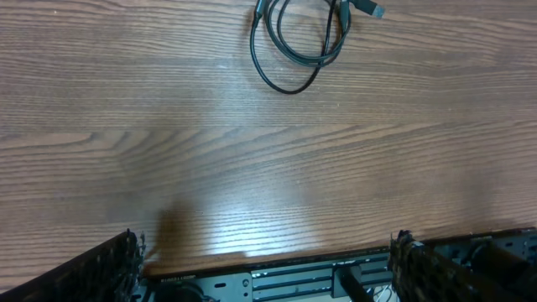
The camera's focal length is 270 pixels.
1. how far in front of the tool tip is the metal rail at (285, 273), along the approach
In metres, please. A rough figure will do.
The metal rail at (285, 273) is 0.21 m ahead.
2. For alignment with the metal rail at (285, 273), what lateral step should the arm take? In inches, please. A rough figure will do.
Roughly 1 in right for the metal rail at (285, 273).
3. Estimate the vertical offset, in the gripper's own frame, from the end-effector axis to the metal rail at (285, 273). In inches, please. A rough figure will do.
The gripper's vertical error to the metal rail at (285, 273), expressed in its own frame, is 11 in down.
